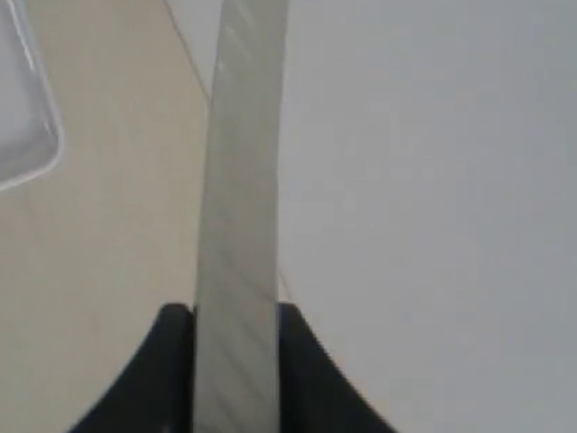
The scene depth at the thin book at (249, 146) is 9.4 cm.
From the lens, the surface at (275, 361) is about 9.6 cm away.
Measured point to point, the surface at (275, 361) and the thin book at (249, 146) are 3.0 cm apart.
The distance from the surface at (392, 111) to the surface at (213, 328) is 52.2 cm.
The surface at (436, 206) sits 62.1 cm from the camera.
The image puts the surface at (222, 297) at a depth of 8.9 cm.
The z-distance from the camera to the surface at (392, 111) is 59.0 cm.
